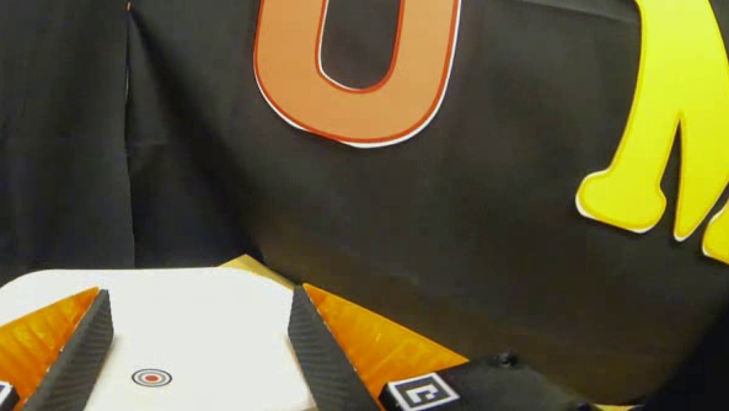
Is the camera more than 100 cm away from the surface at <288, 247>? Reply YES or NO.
NO
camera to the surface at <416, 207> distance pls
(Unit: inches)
About 18.1 in
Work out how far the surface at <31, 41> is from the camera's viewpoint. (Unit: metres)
About 0.421 m
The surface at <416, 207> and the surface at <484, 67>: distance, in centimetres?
About 19.0 cm
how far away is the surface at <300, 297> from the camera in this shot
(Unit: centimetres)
About 15.3 cm
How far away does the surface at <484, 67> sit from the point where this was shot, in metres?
About 0.372 m
